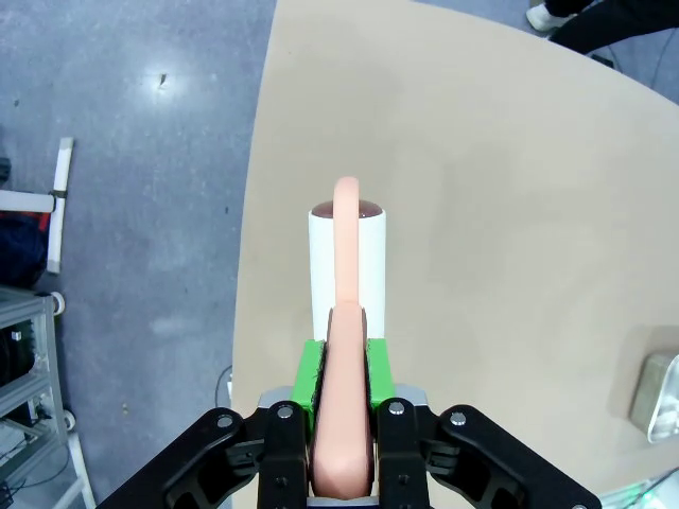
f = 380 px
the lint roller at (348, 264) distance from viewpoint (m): 0.173
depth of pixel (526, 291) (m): 0.372
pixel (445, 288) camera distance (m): 0.366
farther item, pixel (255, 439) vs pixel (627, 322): pixel (627, 322)
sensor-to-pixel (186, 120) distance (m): 1.096
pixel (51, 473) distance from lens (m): 1.049
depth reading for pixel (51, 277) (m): 1.091
